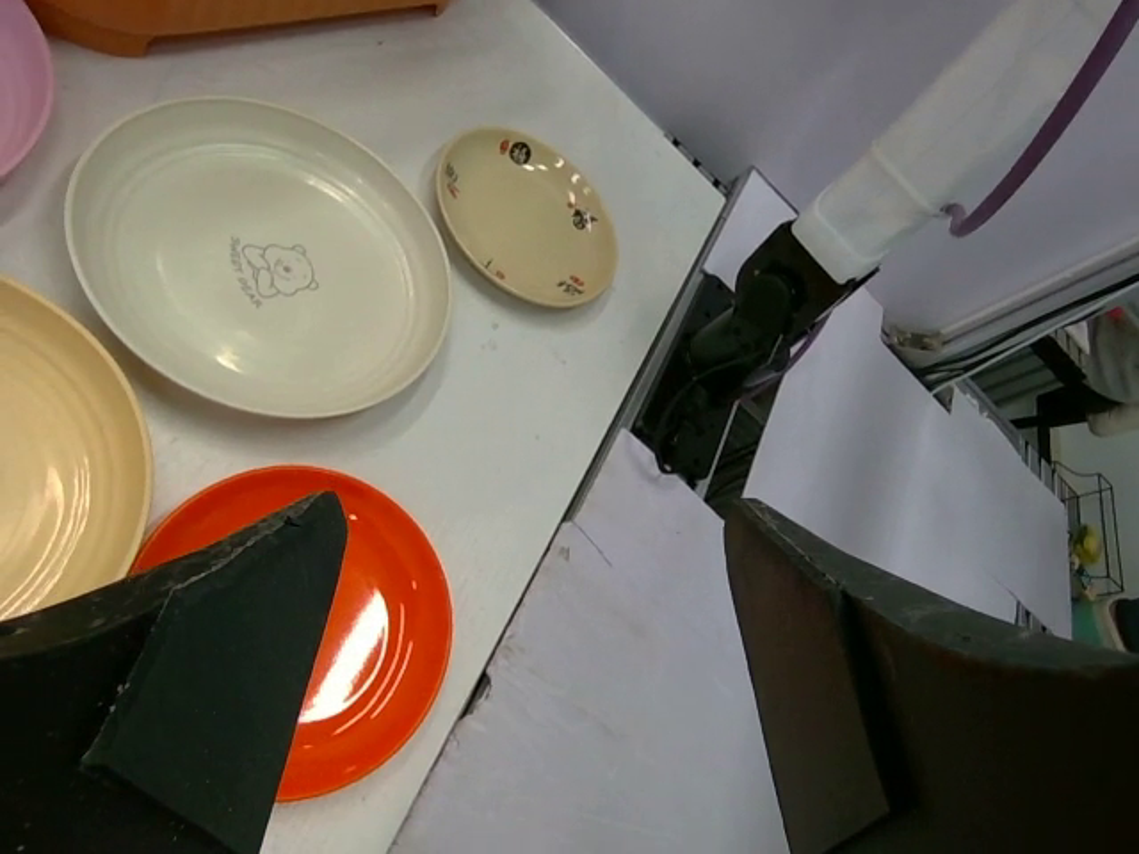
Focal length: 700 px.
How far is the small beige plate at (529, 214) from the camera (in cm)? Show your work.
Actual span ≈ 15.3 cm
Edge pixels: (450, 142), (602, 294)
Span in the image = √((602 - 450)² + (294 - 142)²) = 215 px
Depth = focal length · actual span / span in the image = 700 · 15.3 / 215 = 49.8 cm
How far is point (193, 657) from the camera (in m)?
0.090
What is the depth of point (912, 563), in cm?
65.5
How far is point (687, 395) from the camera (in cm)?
54.6
